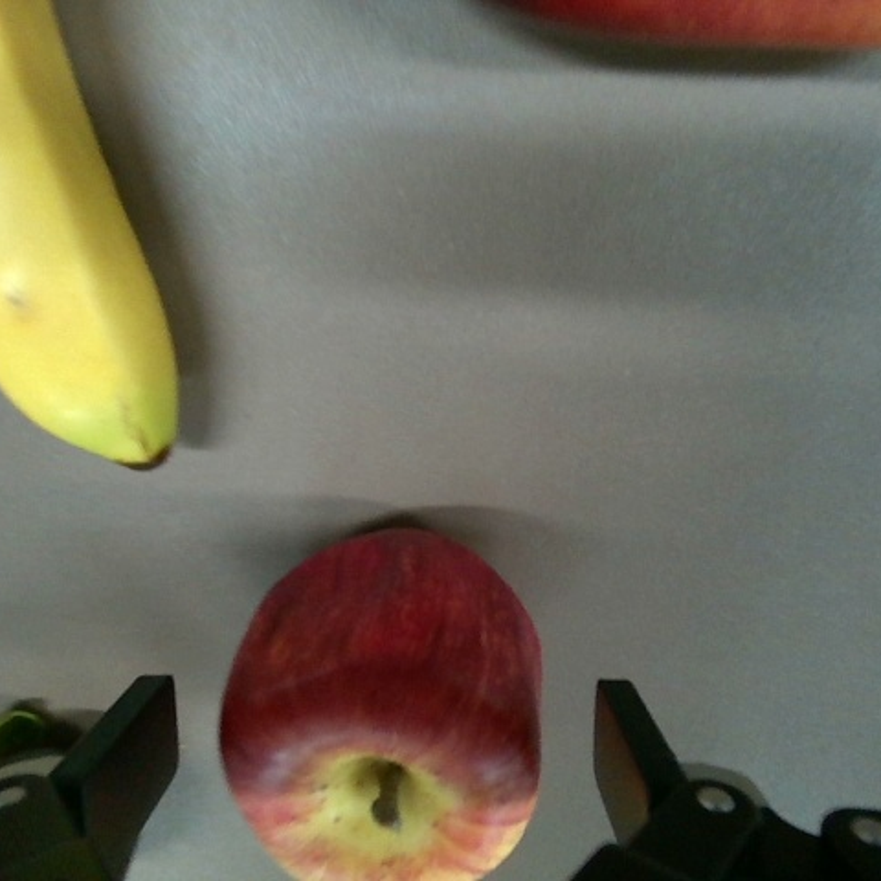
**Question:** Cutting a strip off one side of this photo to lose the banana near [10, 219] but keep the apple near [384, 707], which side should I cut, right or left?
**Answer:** Left

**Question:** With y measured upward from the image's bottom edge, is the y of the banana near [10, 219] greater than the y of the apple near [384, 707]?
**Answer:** Yes

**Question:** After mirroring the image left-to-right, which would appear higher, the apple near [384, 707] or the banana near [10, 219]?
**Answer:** The banana

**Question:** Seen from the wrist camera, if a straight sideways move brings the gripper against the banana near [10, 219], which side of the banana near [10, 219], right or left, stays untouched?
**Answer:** Left

